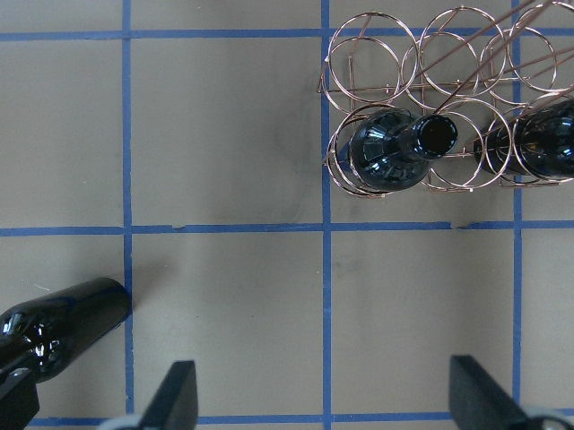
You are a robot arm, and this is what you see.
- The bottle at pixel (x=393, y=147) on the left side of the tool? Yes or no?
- no
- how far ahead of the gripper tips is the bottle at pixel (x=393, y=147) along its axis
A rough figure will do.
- 7 in
